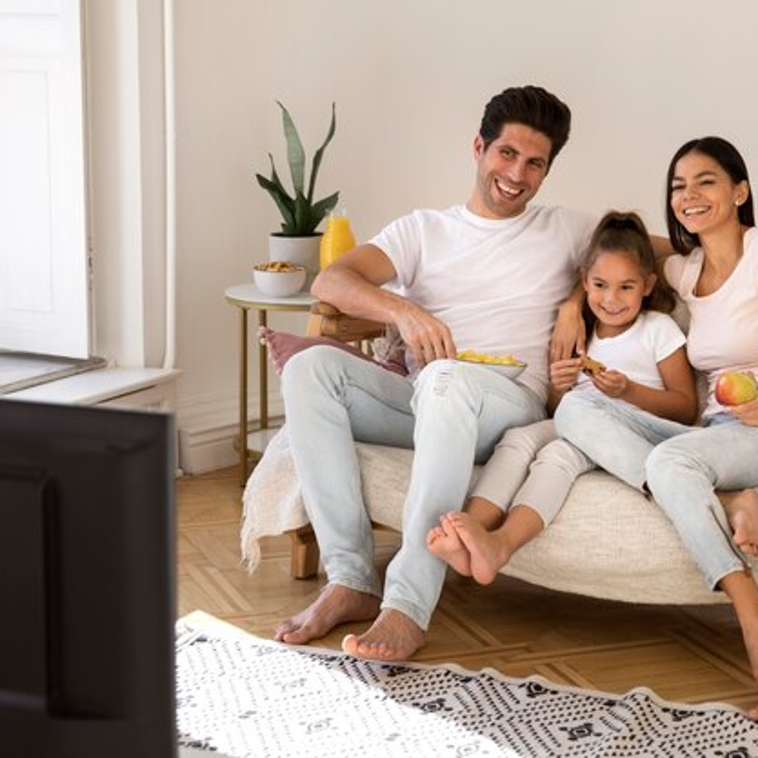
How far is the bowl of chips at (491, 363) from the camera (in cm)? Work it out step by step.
Edge pixels: (458, 352), (522, 372)
Actual size ≈ 14.5 cm
Apparent size = √((522 - 458)² + (372 - 352)²) = 67 px
Focal length ≈ 1590 px
Distance = focal length × actual size / apparent size = 1590 × 14.5 / 67 = 344.1 cm
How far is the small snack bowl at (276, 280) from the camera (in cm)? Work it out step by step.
Edge pixels: (252, 276), (307, 276)
Actual size ≈ 14.8 cm
Apparent size = 307 - 252 = 55 px
Distance = focal length × actual size / apparent size = 1590 × 14.8 / 55 = 427.9 cm
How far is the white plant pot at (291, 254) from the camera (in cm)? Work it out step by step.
Edge pixels: (268, 255), (320, 255)
Actual size ≈ 14.4 cm
Apparent size = 320 - 268 = 52 px
Distance = focal length × actual size / apparent size = 1590 × 14.4 / 52 = 440.3 cm
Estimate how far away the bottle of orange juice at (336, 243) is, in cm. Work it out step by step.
Edge pixels: (331, 213), (330, 265)
Actual size ≈ 14.0 cm
Apparent size = √((331 - 330)² + (265 - 213)²) = 52 px
Distance = focal length × actual size / apparent size = 1590 × 14.0 / 52 = 428.1 cm
